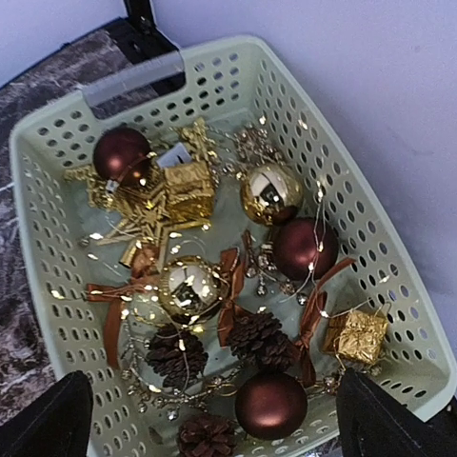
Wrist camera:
> If the maroon bauble at (271, 404) were picked up and set down at the red bauble at (121, 161), which way would it have moved across the image: left or right?
left
> Assume the basket at (237, 83) stays where it is. Does the gripper need to move right to align with it?
Yep.
> Judging by the image, which way, down or up, should the basket at (237, 83) go to reach the red bauble at (121, 161)?
down
